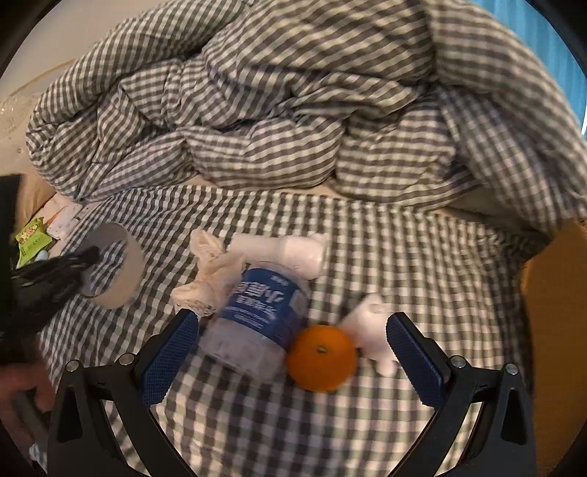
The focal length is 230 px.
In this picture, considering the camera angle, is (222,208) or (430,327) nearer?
(430,327)

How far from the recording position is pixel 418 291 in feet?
0.711

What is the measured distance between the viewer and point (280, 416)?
0.465 ft

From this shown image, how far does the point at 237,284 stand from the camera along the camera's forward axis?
0.642 feet

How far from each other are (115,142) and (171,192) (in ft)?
0.600

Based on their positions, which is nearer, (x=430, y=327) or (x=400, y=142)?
(x=430, y=327)

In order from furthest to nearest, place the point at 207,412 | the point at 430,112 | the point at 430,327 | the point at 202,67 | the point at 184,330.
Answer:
the point at 202,67
the point at 430,112
the point at 430,327
the point at 207,412
the point at 184,330

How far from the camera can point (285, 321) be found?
159 mm

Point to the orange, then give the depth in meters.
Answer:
(321, 361), 0.148 meters

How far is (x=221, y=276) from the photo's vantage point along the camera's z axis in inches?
7.52

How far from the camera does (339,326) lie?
7.06 inches

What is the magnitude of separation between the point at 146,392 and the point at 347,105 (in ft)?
1.035

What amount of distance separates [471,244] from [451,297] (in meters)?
0.113

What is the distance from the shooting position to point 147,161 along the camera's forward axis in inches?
12.38

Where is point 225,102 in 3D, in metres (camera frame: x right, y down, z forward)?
(-0.101, -0.211, 0.275)

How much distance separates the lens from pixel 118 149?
319mm

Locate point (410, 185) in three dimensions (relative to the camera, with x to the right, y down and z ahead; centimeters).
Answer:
(16.3, -8.5, 27.8)

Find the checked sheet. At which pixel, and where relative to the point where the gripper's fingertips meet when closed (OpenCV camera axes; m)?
(404, 257), offset (0.132, -0.023, 0.121)

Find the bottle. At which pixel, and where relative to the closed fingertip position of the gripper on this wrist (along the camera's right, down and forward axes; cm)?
(257, 323), offset (-2.6, 1.7, 1.9)

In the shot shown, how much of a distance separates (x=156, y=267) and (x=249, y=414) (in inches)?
7.85
